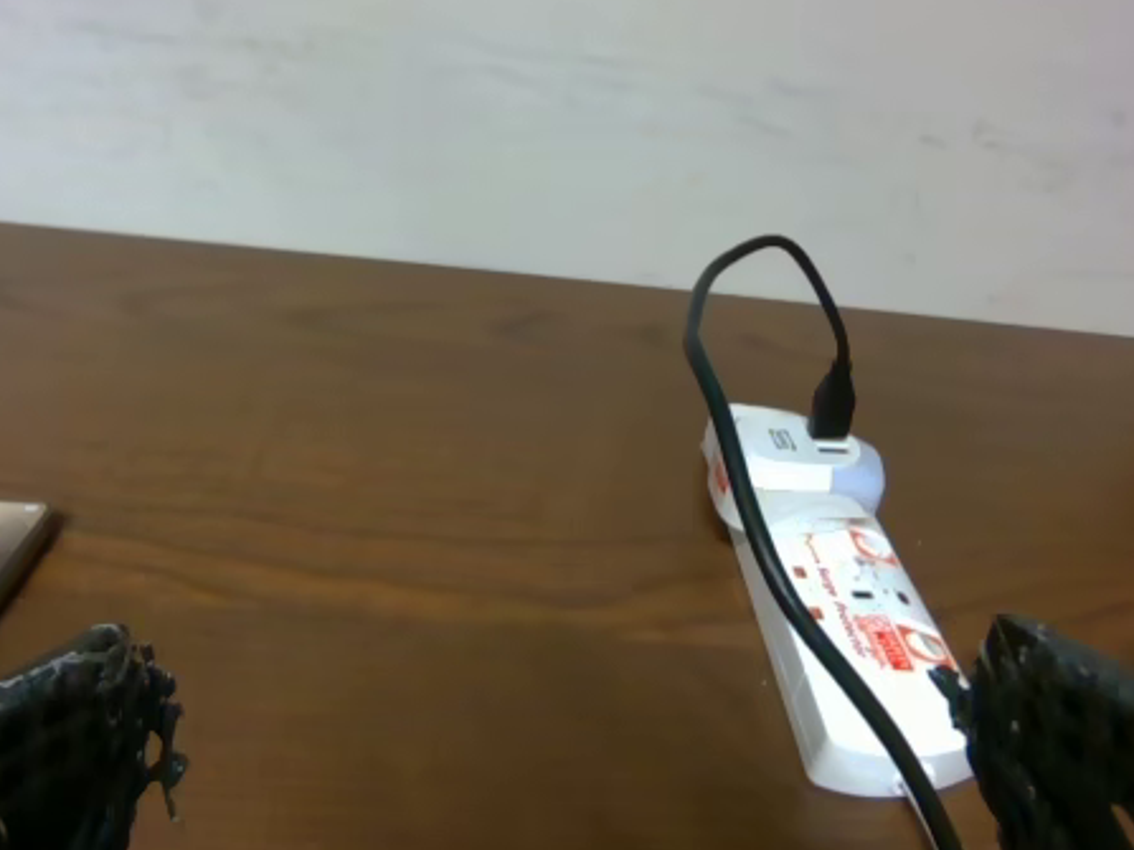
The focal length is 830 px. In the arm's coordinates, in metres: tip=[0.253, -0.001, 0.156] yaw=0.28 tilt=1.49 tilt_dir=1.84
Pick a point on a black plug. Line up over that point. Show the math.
Black plug: pixel (838, 407)
Going straight down, the gripper lands: below the picture
Error right in the picture ~ 0.129 m
Error up in the picture ~ 0.234 m
Picture right, in the arm's axes = (cos(yaw), sin(yaw)) = (cos(0.28), sin(0.28)) = (0.961, 0.276)
Picture up, in the arm's axes = (-sin(yaw), cos(yaw)) = (-0.276, 0.961)
Move = error right * picture right + error up * picture up = 0.129 * (0.961, 0.276) + 0.234 * (-0.276, 0.961) = (0.059, 0.260) m
Target = tip + move = (0.253, -0.001) + (0.059, 0.260) = (0.312, 0.259) m
Length of the move = sqrt(0.059**2 + 0.260**2) = 0.267 m
Lined up before the move (within 0.02 m)? 0.267 >= 0.02, so no
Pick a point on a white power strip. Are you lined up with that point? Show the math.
White power strip: pixel (840, 612)
Going straight down, the gripper lands: below the picture
Error right in the picture ~ 0.118 m
Error up in the picture ~ 0.157 m
Picture right, in the arm's axes = (cos(yaw), sin(yaw)) = (cos(0.28), sin(0.28)) = (0.961, 0.276)
Picture up, in the arm's axes = (-sin(yaw), cos(yaw)) = (-0.276, 0.961)
Move = error right * picture right + error up * picture up = 0.118 * (0.961, 0.276) + 0.157 * (-0.276, 0.961) = (0.070, 0.183) m
Target = tip + move = (0.253, -0.001) + (0.070, 0.183) = (0.323, 0.182) m
Length of the move = sqrt(0.070**2 + 0.183**2) = 0.196 m
Lined up (within 0.02 m)? 0.196 >= 0.02, so no
